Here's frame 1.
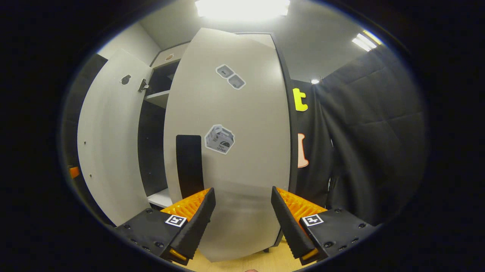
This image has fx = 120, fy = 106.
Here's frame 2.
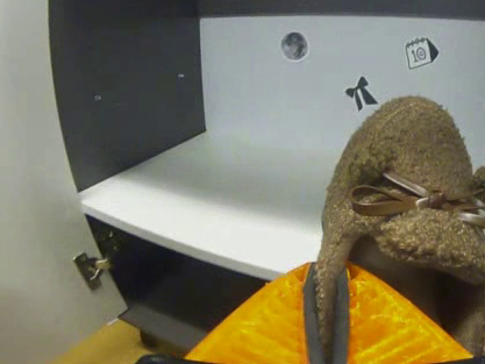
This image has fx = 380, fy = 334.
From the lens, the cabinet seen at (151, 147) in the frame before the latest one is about 385mm away.
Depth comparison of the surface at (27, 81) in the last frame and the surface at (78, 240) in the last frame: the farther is the surface at (78, 240) in the last frame.
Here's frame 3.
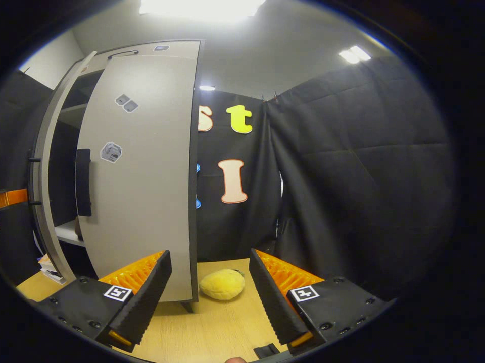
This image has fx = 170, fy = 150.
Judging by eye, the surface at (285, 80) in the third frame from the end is 266mm from the camera.
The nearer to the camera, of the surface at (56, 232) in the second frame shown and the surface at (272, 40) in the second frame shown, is the surface at (56, 232) in the second frame shown.
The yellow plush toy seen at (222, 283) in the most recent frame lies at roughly 484mm from the camera.
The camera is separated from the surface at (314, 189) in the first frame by 843mm.
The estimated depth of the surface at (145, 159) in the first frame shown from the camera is 344mm.
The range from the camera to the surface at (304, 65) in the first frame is 1099mm.
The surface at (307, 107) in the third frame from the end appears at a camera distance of 1008mm.
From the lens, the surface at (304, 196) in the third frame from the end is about 854mm away.
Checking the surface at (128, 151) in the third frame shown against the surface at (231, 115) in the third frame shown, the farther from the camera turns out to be the surface at (231, 115) in the third frame shown.
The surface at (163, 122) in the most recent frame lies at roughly 274mm from the camera.
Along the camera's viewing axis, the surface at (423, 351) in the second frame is 84mm out.
